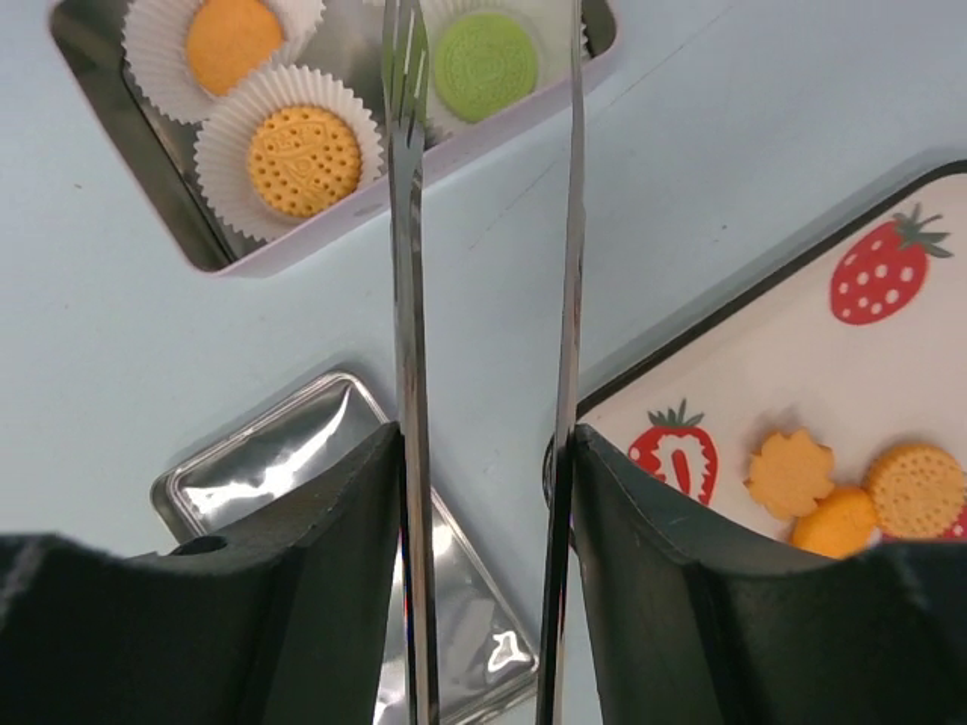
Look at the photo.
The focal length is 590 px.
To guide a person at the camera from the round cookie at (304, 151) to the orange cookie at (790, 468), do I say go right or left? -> right
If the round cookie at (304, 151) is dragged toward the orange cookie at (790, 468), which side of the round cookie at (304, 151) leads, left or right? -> right
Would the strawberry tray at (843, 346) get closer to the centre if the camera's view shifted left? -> no
